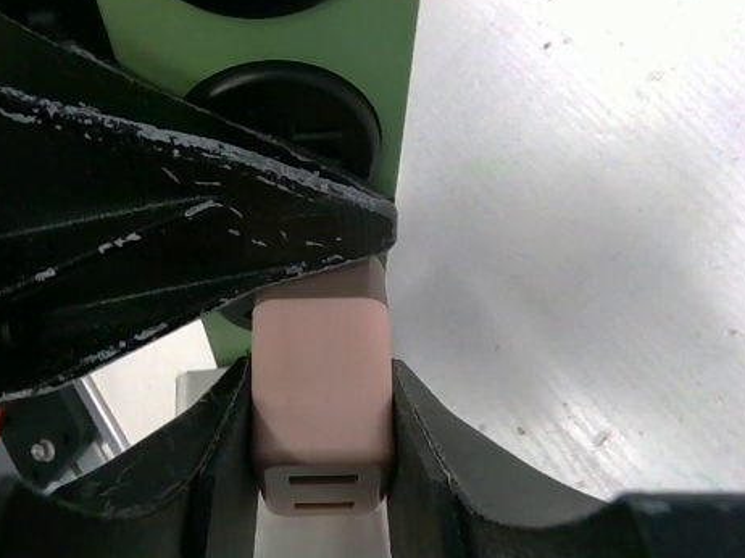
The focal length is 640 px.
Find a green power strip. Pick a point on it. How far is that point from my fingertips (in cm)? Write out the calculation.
Where the fingertips would meet: at (323, 373), depth ~ 14.9 cm
Green power strip: at (357, 36), depth ~ 9.2 cm
Ahead = object depth - fingertip depth = 9.2 - 14.9 = -5.7 cm
Right of the fingertips ~ 0.5 cm
Down from the fingertips ~ -5.6 cm
Distance = sqrt(ahead**2 + right**2 + down**2) = sqrt((-5.7)**2 + 0.5**2 + (-5.6)**2) = 8.0 cm
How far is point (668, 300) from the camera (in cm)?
21.7
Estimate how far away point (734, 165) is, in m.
0.20
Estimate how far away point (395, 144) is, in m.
0.11
